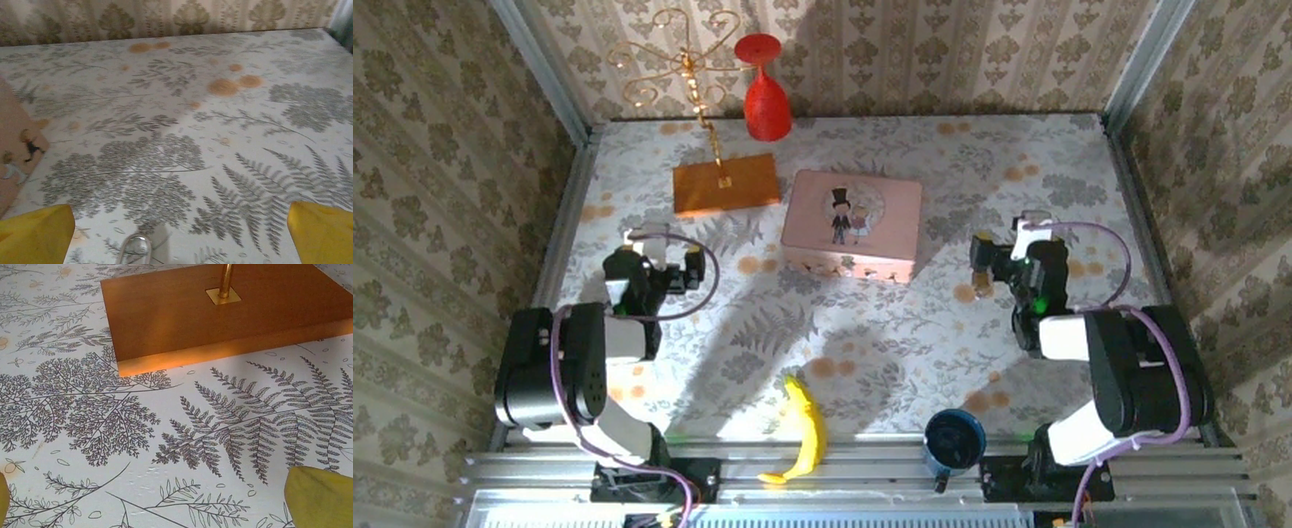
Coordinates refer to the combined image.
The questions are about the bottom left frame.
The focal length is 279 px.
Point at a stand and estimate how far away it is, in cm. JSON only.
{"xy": [231, 317], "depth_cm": 23.0}
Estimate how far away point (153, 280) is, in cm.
27.4
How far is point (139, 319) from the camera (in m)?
0.23
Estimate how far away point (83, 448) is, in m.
0.18
